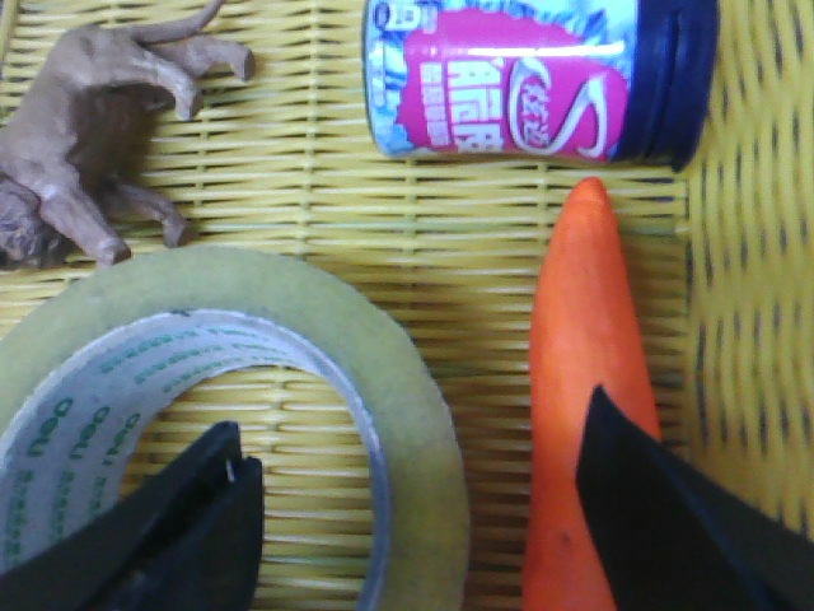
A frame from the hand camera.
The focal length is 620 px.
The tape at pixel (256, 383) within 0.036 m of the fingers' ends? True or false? False.
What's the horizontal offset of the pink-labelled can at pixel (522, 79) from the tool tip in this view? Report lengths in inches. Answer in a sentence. Compared with the fingertips, the pink-labelled can at pixel (522, 79) sits off to the side by 0.9 in right.
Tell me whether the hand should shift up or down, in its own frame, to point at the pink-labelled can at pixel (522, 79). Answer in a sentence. To aim directly at the pink-labelled can at pixel (522, 79), the end effector must shift, in its own frame, up.
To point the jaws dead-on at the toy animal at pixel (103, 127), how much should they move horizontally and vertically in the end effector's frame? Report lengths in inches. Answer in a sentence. The in-plane displacement from the gripper axis to the toy animal at pixel (103, 127) amounts to 3.5 in left and 2.0 in up.
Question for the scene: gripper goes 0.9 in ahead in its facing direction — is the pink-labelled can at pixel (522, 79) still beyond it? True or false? True.
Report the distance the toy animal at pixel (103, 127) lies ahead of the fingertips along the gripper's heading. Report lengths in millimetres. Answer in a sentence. The approach depth from the fingertips to the toy animal at pixel (103, 127) is about 84 mm.
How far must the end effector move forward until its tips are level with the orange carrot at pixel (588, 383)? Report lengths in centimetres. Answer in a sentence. Only counting the approach direction, the orange carrot at pixel (588, 383) is forward of the fingertip plane by 2.7 cm.
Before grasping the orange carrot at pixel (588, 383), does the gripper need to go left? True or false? False.
